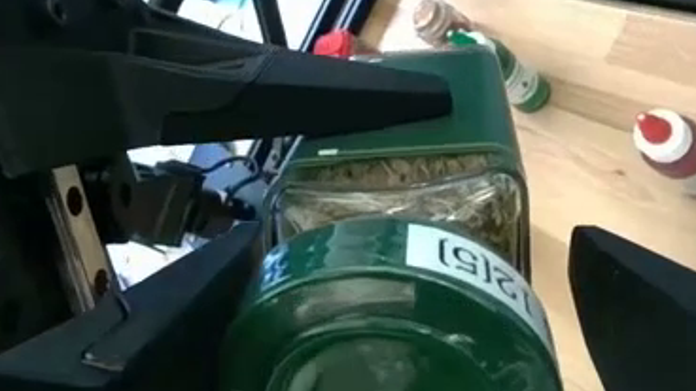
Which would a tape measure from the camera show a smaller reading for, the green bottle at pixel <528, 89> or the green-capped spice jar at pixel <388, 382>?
the green-capped spice jar
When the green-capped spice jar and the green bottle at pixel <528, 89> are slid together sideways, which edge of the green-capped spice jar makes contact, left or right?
right
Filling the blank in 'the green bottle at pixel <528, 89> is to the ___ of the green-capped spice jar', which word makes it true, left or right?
right
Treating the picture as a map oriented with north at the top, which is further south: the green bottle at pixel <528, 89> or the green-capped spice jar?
the green-capped spice jar
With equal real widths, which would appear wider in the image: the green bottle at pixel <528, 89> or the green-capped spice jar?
the green-capped spice jar
